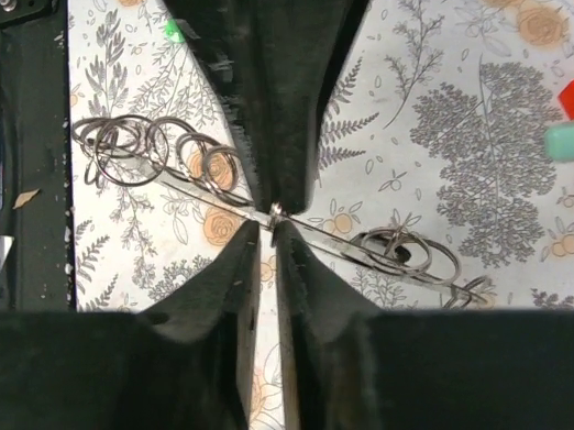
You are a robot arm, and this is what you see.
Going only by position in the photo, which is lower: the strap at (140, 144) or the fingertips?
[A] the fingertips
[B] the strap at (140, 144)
[A] the fingertips
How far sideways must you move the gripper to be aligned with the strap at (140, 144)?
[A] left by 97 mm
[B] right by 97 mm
[A] left by 97 mm
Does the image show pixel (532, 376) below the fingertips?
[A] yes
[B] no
[A] yes
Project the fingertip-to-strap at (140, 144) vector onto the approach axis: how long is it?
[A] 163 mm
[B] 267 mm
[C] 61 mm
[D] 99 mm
[A] 163 mm
